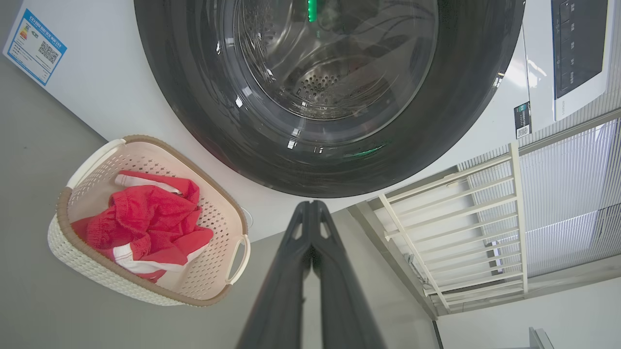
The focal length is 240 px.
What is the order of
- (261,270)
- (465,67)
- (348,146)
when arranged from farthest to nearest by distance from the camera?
(261,270) > (348,146) > (465,67)

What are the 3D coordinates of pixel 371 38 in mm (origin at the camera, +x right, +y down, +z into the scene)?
(92, -226, 356)

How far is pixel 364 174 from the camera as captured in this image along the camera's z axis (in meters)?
0.441

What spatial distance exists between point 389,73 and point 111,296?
0.599 m

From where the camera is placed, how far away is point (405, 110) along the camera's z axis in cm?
39.0

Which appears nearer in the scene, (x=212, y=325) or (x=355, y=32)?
(x=355, y=32)

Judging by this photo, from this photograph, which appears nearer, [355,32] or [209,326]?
[355,32]

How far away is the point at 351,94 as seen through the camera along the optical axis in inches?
16.17

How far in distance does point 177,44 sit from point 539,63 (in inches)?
19.64

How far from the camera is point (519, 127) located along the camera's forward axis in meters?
0.345

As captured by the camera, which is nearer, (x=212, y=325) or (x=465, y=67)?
(x=465, y=67)

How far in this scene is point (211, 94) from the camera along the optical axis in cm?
38.4

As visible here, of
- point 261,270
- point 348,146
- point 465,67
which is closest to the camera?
point 465,67

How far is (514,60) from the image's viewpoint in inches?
12.07

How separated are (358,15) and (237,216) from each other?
444 mm

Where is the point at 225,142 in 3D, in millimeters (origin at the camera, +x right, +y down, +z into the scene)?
(-156, -80, 428)

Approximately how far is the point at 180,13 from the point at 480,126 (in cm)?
47.2

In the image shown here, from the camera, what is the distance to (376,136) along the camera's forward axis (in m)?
0.423

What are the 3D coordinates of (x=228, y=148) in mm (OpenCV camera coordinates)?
(-153, -69, 433)

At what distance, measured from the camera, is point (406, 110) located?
38.9 centimetres

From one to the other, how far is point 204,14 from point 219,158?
0.227 m

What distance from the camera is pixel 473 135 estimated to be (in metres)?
0.375

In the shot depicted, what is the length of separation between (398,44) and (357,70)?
0.070 meters
